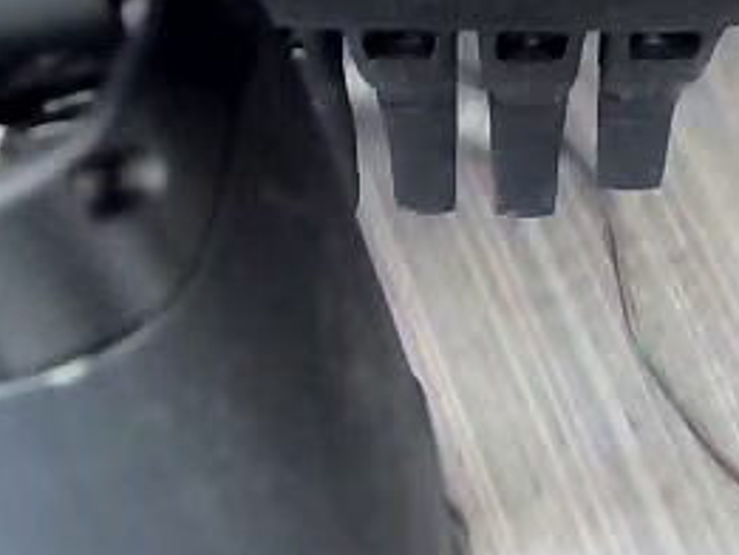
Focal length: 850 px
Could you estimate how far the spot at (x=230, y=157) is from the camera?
6.3 cm.
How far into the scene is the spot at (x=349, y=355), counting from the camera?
7.7 cm.
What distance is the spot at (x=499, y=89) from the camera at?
12.3 cm.
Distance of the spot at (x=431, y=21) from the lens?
7.7 cm.
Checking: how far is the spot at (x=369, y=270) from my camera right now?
8.3 cm.
